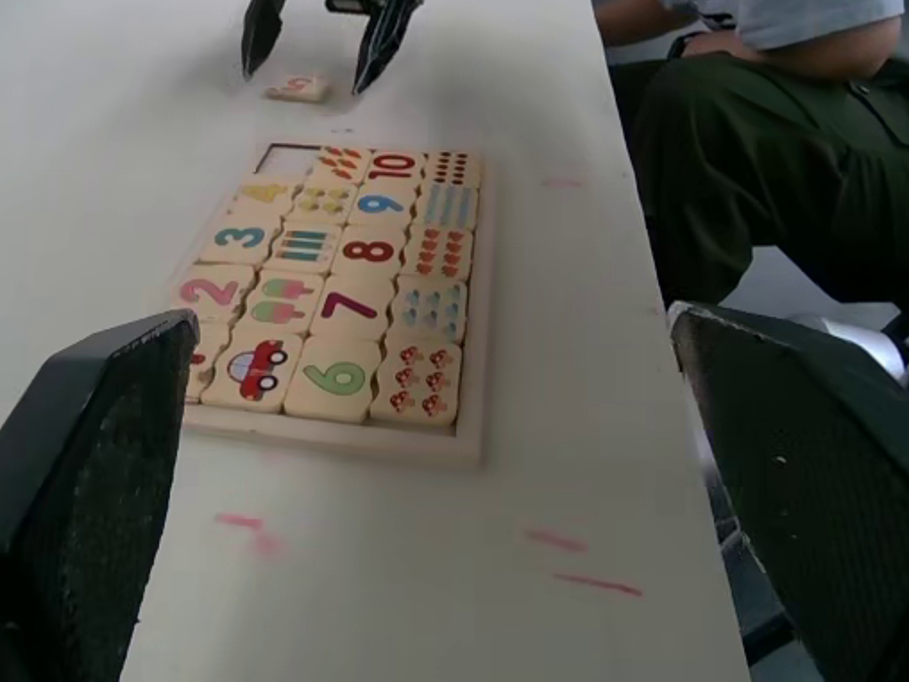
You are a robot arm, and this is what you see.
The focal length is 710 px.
Camera directions only: what left/right, up/down and forward/back move takes the board at (356, 280) to the tile at (331, 382)? Use centimetres. Roughly is fine. Answer: left: 1 cm; down: 3 cm; back: 4 cm
Fingers open to 1 cm. Is the tile narrow enough for them? Answer yes or no. Answer: no
